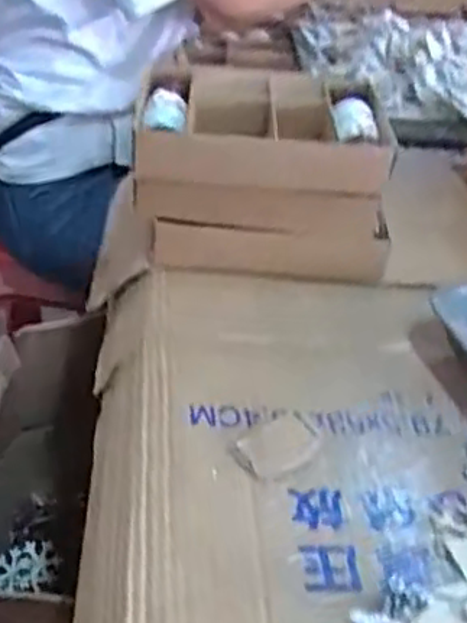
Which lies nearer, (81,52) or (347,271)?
(347,271)

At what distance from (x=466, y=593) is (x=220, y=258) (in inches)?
14.54

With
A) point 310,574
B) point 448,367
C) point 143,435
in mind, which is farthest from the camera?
point 448,367

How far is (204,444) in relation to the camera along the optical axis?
0.577 meters

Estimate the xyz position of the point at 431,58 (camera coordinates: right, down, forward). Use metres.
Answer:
(0.227, -0.290, 1.026)

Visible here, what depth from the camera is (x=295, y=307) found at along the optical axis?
71.8 centimetres

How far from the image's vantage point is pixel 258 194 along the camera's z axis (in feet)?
2.316

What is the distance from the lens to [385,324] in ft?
2.311

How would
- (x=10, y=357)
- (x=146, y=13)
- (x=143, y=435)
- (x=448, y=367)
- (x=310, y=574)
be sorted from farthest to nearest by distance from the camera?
1. (x=146, y=13)
2. (x=10, y=357)
3. (x=448, y=367)
4. (x=143, y=435)
5. (x=310, y=574)

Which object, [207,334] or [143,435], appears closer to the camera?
[143,435]

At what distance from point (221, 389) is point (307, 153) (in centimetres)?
19.9

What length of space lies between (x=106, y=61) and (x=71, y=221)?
0.214 meters

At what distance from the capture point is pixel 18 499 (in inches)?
39.39

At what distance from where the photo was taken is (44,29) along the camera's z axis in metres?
1.050

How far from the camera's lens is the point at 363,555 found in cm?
50.0

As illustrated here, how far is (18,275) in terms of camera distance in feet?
4.090

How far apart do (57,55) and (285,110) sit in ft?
1.468

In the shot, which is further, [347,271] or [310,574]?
[347,271]

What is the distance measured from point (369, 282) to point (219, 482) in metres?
0.268

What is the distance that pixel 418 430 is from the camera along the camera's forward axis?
23.82 inches

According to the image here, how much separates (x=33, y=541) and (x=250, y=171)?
1.755 feet

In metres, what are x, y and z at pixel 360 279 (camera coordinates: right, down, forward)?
(0.109, -0.026, 0.740)

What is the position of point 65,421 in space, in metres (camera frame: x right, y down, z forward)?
(-0.197, 0.129, 0.969)
